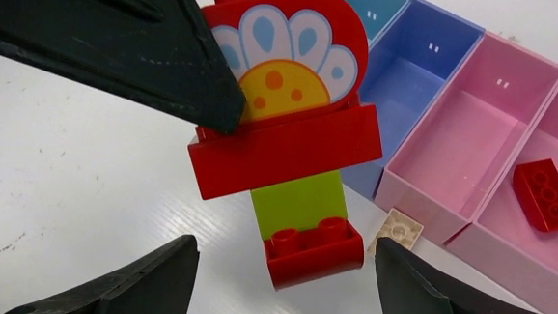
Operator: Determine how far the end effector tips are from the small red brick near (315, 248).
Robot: Roughly 2.0 cm
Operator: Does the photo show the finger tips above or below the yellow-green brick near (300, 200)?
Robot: Below
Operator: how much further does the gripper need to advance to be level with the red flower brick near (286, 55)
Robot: Roughly 2.8 cm
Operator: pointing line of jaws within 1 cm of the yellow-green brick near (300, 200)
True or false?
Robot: False
